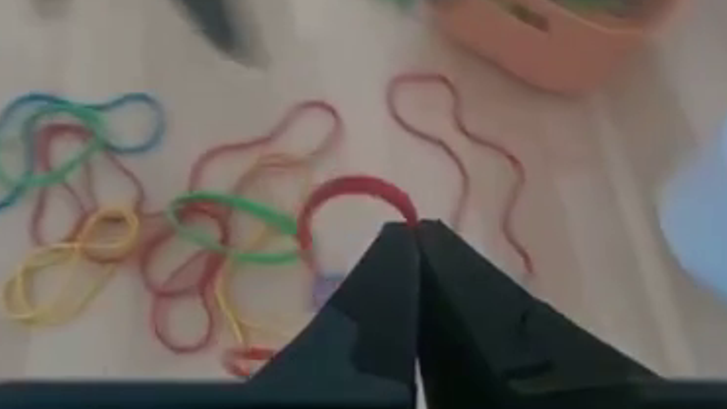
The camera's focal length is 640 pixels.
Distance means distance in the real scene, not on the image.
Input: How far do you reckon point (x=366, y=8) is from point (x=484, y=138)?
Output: 11.8 cm
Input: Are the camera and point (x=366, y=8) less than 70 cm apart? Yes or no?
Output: Yes
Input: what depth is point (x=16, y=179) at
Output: 34.2 cm
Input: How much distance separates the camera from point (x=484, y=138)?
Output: 37.8 cm
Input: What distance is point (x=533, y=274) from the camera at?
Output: 34.5 cm
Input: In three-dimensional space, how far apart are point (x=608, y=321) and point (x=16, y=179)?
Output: 32.5 cm
